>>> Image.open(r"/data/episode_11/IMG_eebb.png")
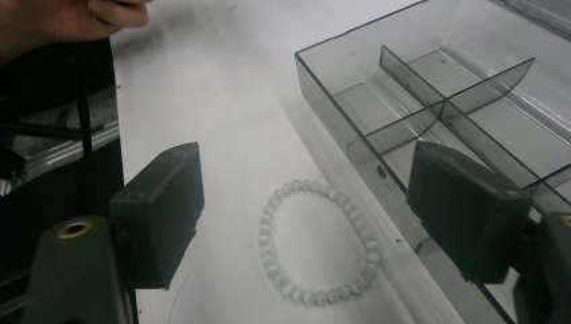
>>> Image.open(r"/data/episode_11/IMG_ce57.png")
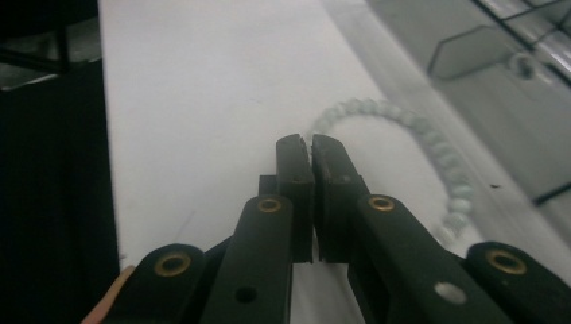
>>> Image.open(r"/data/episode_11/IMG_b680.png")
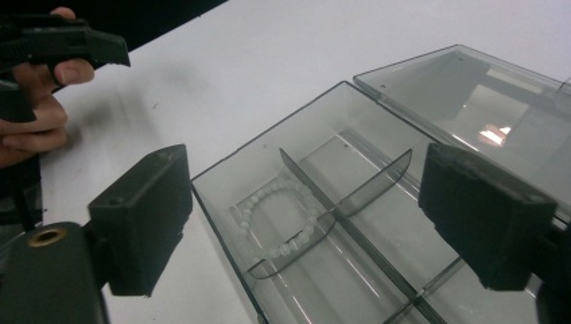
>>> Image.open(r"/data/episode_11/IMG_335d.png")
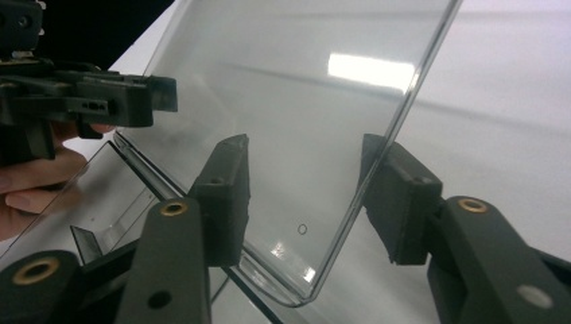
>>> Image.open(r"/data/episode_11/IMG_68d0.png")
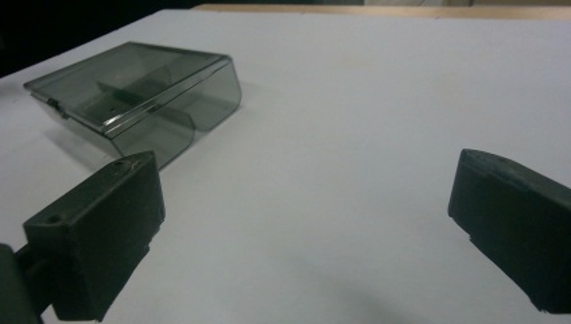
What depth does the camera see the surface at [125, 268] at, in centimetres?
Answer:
7.0cm.
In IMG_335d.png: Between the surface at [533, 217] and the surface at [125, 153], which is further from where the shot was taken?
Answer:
The surface at [125, 153].
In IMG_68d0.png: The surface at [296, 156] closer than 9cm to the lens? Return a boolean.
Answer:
False
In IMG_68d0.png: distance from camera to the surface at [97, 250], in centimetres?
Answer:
6.2cm.
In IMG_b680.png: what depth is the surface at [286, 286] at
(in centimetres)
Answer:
16.8cm.
